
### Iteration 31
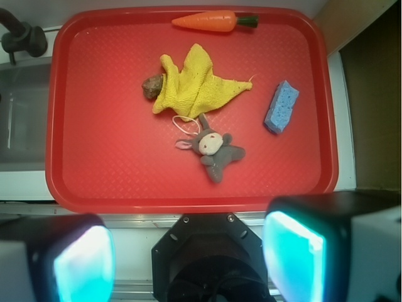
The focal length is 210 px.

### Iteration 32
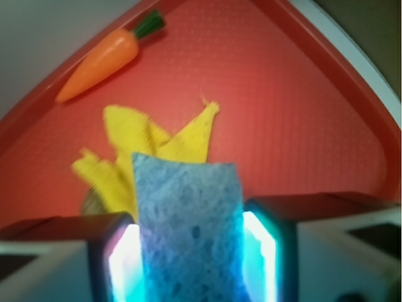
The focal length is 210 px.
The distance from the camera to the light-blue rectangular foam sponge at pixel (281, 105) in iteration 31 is 28.6 centimetres.
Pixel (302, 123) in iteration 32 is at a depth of 19.3 centimetres.
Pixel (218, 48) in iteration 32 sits 20.5 centimetres from the camera.
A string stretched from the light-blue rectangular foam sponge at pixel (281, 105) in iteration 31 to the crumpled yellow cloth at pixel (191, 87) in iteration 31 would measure 12.9 centimetres.
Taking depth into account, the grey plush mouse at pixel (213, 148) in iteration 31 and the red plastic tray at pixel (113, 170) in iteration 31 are 14.7 centimetres apart.
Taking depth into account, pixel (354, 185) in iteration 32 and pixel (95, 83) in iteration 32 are 27.0 centimetres apart.
